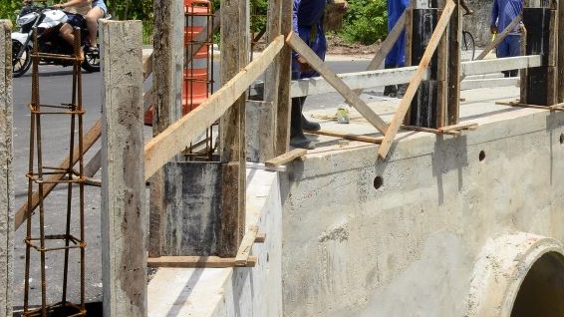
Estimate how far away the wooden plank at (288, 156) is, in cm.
478.1
